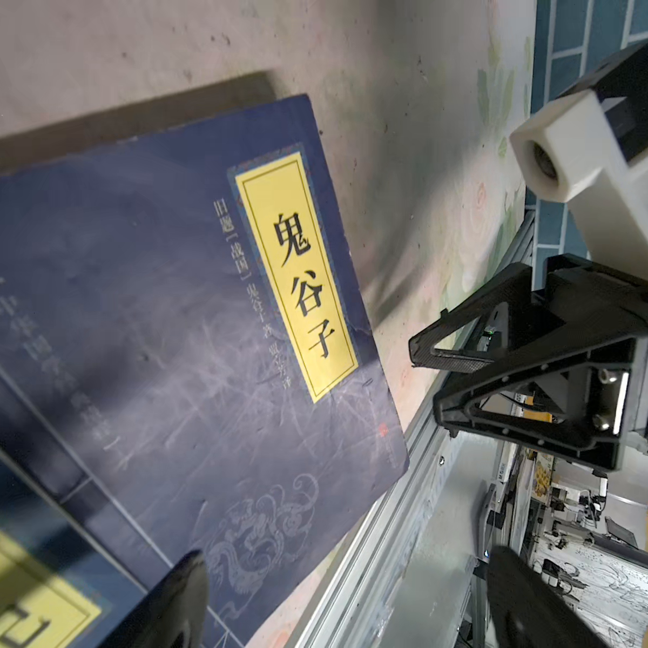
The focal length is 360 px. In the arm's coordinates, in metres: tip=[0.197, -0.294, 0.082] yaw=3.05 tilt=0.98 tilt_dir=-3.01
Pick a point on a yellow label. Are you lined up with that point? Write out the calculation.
Yellow label: pixel (271, 185)
Spot straight below the gripper: (206, 487)
Gap right in the image ~ 0.034 m
Gap up in the image ~ 0.091 m
Image right, in the arm's axes = (cos(yaw), sin(yaw)) = (cos(3.05), sin(3.05)) = (-0.996, 0.091)
Image up, in the arm's axes = (-sin(yaw), cos(yaw)) = (-0.091, -0.996)
Move = gap right * image right + gap up * image up = 0.034 * (-0.996, 0.091) + 0.091 * (-0.091, -0.996) = (-0.042, -0.088) m
Target = tip + move = (0.197, -0.294) + (-0.042, -0.088) = (0.155, -0.382) m
Length of the move = sqrt((-0.042)**2 + (-0.088)**2) = 0.098 m
Lined up (within 0.02 m)? 0.098 >= 0.02, so no
